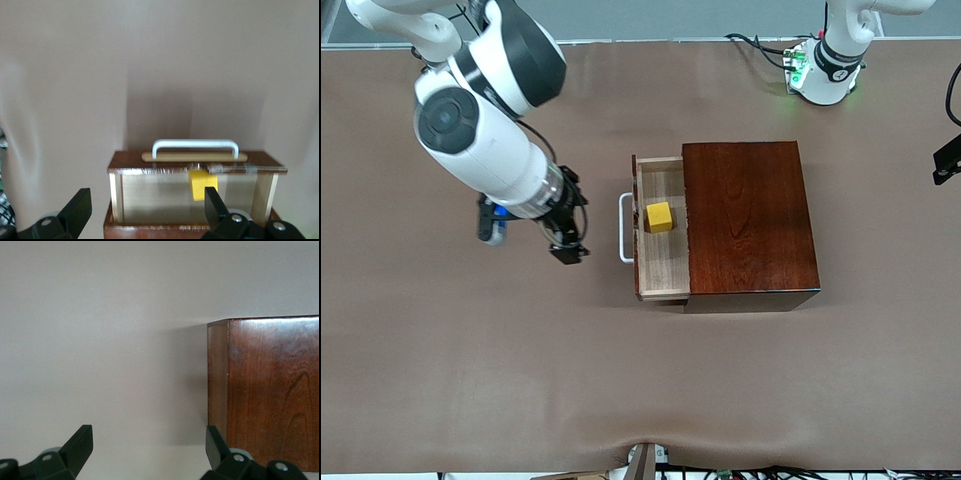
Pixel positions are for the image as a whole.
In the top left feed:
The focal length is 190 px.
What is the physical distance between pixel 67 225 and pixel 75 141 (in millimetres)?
426

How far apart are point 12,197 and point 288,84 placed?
0.82 m

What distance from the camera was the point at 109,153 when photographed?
52.0cm

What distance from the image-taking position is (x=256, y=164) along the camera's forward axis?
1.146 feet

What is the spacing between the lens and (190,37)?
1.427 feet

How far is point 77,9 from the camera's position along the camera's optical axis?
0.41 m

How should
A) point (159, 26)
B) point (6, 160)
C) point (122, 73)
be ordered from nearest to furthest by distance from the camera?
point (159, 26) → point (122, 73) → point (6, 160)

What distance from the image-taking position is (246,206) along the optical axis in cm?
44.4

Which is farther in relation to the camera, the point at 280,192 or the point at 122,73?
the point at 280,192

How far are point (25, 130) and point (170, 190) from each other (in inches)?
15.59

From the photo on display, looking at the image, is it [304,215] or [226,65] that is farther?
[304,215]

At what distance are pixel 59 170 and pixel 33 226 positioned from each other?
1.599ft

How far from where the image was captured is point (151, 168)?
1.091ft

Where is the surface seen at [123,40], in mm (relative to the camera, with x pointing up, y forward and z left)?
(178, 431, 83)

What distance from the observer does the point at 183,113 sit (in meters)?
0.49

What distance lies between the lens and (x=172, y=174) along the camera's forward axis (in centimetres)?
41.0

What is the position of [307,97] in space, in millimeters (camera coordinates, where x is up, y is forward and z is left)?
(58, 493, -380)
